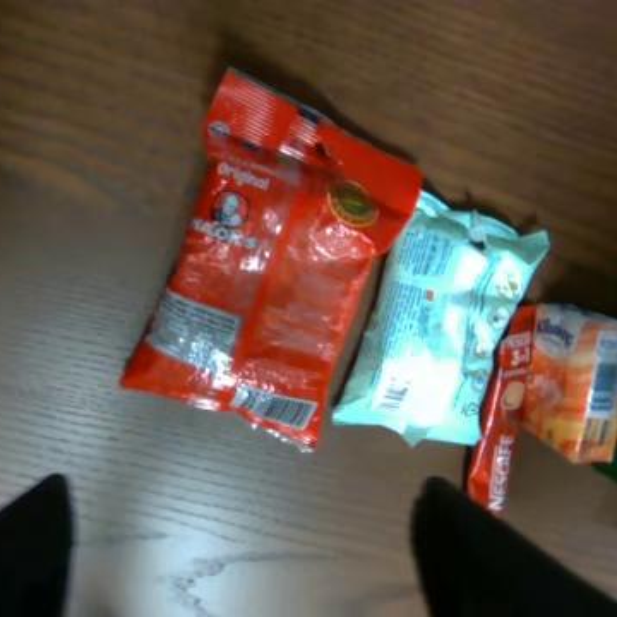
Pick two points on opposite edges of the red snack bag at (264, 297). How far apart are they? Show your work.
True size ≈ 15.2 cm
Edges: (227, 410), (325, 119)
Apparent size = √((325 - 227)² + (410 - 119)²) = 307 px
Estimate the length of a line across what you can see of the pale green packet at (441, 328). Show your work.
True size ≈ 12.6 cm
Edges: (404, 435), (481, 215)
Apparent size = √((481 - 404)² + (435 - 215)²) = 233 px
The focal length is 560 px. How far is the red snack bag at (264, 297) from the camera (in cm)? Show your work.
Distance from the camera = focal length × true size / apparent size = 560 × 15.2 / 307 = 27.7 cm
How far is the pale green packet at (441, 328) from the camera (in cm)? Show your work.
Distance from the camera = focal length × true size / apparent size = 560 × 12.6 / 233 = 30.3 cm
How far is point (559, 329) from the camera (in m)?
0.287
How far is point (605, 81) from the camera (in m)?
0.295
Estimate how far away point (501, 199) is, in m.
0.304
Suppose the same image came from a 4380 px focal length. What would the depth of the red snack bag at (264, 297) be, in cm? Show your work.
Distance from the camera = focal length × true size / apparent size = 4380 × 15.2 / 307 = 216.9 cm
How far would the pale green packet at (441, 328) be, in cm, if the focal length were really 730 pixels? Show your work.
Distance from the camera = focal length × true size / apparent size = 730 × 12.6 / 233 = 39.5 cm
